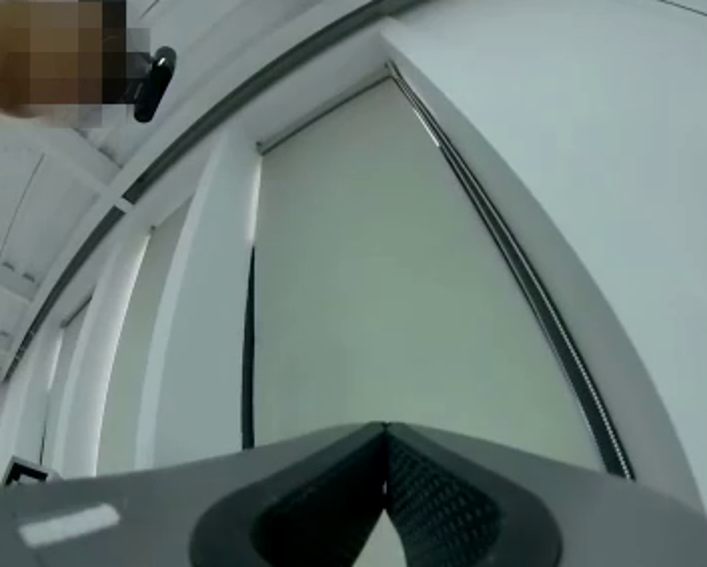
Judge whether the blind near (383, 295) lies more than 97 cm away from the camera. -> no
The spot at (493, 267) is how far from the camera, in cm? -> It's 59.2 cm away.
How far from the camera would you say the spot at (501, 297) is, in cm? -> It's roughly 55.7 cm from the lens.
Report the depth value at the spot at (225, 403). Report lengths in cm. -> About 70.4 cm.
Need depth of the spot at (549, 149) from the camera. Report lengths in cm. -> Estimated at 36.7 cm.
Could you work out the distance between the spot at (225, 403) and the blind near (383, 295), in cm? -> Close to 47.1 cm.
